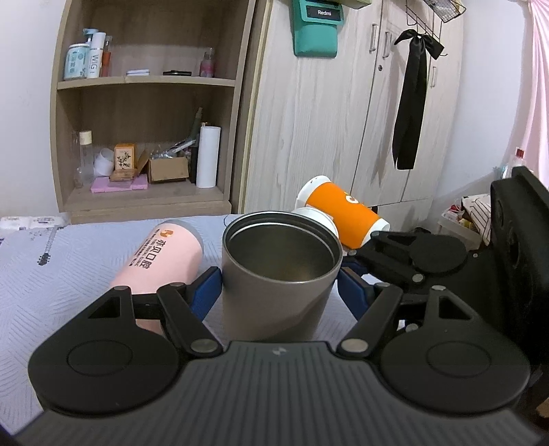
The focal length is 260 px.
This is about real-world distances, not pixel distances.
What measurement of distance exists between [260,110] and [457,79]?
44.00 inches

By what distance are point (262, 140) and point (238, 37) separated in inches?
11.41

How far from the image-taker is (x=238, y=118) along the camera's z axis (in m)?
0.631

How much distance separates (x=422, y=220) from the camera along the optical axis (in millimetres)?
1265

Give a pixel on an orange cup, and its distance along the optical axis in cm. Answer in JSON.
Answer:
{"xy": [339, 213], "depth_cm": 35.8}

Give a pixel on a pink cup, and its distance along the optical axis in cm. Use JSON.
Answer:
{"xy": [161, 257], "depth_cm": 19.0}

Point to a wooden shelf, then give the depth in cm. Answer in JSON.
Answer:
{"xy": [144, 199], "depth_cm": 60.6}

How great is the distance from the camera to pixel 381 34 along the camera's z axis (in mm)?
622

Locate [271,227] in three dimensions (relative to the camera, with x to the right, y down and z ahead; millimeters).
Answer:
(-4, 11, 172)

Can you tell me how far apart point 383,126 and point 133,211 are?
80.7cm

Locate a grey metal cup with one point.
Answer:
[278, 274]

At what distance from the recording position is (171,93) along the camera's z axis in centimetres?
73.6

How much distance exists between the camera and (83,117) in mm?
604

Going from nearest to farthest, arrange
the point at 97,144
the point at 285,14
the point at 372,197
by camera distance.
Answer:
the point at 285,14 → the point at 97,144 → the point at 372,197

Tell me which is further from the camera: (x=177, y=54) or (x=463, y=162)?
(x=463, y=162)

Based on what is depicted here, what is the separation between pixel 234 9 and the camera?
0.566 m

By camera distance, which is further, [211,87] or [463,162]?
[463,162]

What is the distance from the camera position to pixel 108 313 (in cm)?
7.4

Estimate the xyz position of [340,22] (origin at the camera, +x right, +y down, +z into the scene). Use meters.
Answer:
(0.161, -0.482, 0.511)

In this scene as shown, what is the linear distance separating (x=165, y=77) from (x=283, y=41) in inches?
11.55

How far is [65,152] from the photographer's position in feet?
1.597
